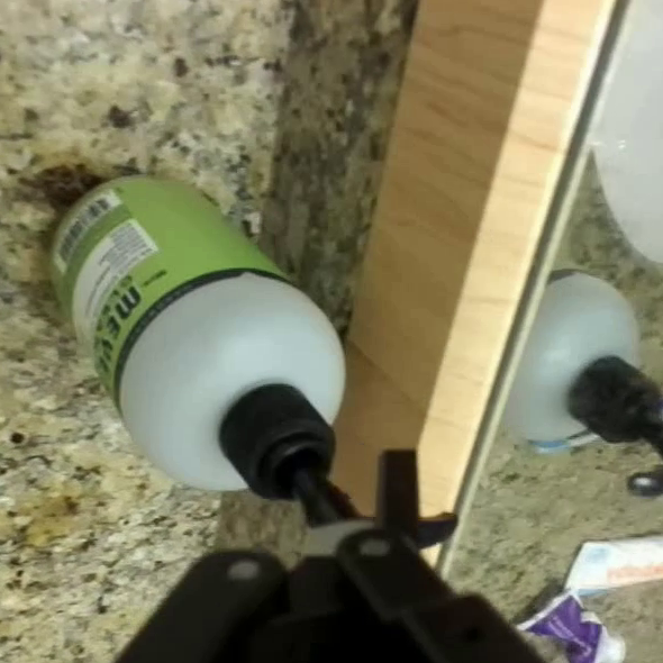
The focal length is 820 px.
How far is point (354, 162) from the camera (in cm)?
27.6
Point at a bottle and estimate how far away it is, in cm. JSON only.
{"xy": [206, 336], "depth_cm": 21.4}
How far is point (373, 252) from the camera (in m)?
0.271
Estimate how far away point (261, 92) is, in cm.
31.0
